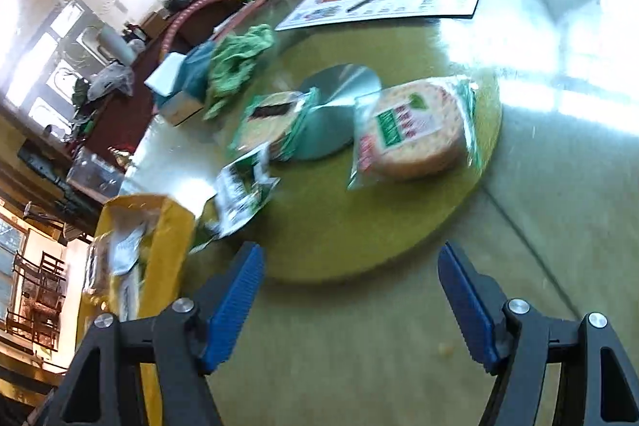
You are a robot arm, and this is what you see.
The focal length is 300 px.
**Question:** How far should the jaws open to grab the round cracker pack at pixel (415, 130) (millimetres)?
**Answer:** 85

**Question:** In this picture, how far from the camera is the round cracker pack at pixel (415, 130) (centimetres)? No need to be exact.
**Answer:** 20

